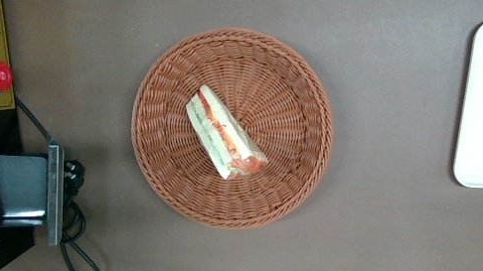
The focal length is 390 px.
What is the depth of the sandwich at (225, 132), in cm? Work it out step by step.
True size ≈ 5.6 cm
Edges: (205, 148), (237, 123)
Apparent size = sqrt((237 - 205)^2 + (148 - 123)^2) = 41 px
Depth = focal length * true size / apparent size = 390 * 5.6 / 41 = 53.3 cm
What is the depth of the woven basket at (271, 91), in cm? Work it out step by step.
True size ≈ 29.1 cm
Edges: (132, 128), (332, 128)
Apparent size = 332 - 132 = 200 px
Depth = focal length * true size / apparent size = 390 * 29.1 / 200 = 56.7 cm
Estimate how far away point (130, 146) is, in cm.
62.1
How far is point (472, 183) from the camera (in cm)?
63.7
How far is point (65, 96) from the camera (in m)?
0.602
